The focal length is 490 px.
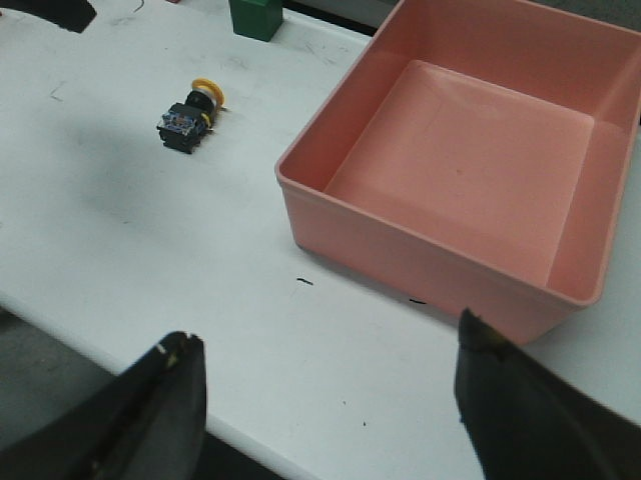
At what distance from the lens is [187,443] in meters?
0.104

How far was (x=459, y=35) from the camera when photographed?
0.545m

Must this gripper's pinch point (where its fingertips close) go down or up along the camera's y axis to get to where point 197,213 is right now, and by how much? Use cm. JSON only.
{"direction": "up", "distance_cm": 4.6}

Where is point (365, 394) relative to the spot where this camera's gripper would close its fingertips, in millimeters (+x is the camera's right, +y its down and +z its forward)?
(33, 95, 261)

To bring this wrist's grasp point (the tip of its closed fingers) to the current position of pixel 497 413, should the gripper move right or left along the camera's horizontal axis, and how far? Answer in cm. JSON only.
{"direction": "right", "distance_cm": 3.0}

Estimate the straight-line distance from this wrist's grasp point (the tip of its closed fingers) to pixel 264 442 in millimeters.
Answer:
274

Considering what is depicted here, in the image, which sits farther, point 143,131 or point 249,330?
point 143,131

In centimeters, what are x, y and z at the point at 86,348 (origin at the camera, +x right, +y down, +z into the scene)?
(-18.5, 9.6, 39.8)

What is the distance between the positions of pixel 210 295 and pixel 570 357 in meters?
0.297

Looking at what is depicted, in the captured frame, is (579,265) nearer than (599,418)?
No

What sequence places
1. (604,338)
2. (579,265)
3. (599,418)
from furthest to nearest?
(604,338)
(579,265)
(599,418)

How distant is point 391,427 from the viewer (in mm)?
364

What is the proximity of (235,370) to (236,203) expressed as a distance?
0.164m

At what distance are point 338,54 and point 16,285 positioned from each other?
0.425m

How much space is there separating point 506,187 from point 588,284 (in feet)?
0.568

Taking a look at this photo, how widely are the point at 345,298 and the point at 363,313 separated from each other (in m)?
0.020

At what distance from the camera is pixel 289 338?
1.317 feet

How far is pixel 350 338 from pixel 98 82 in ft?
1.359

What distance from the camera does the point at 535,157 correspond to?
0.510 m

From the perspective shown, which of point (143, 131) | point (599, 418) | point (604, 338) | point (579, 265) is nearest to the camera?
point (599, 418)

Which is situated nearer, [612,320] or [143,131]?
[612,320]

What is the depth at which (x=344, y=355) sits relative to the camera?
394 mm

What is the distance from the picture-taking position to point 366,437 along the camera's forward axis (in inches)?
14.20

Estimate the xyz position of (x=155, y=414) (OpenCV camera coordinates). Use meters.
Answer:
(-0.029, 0.033, 0.088)

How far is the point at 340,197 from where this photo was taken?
1.568ft

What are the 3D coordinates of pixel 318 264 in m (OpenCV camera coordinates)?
(0.001, 0.032, 0.440)

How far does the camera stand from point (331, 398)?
1.232 feet
